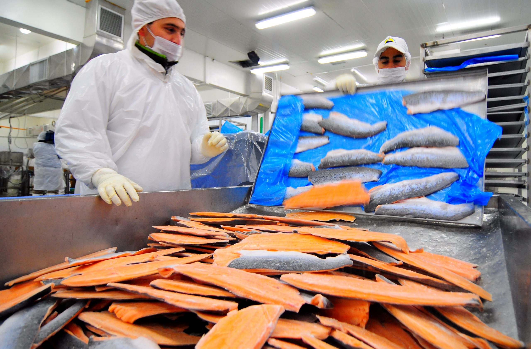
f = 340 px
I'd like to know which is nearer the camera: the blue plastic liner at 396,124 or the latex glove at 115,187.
the latex glove

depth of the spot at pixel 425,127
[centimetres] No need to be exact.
139 cm

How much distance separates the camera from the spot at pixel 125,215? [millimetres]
1201 mm

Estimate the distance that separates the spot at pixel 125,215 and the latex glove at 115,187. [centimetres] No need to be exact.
10 cm

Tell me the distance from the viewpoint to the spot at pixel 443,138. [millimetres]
1343 mm

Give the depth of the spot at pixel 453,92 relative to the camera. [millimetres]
1385 mm

